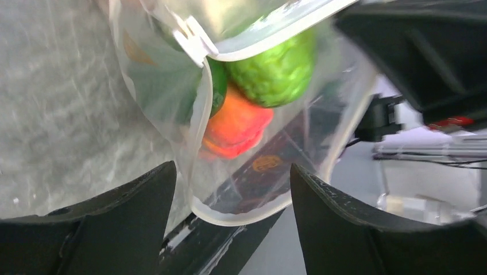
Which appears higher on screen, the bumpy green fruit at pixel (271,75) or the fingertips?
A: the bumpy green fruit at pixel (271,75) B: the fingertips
A
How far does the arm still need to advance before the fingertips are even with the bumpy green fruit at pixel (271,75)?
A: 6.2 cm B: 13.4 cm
A
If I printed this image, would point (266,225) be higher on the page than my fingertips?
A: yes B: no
B
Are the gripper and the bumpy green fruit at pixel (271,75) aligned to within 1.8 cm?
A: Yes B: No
B
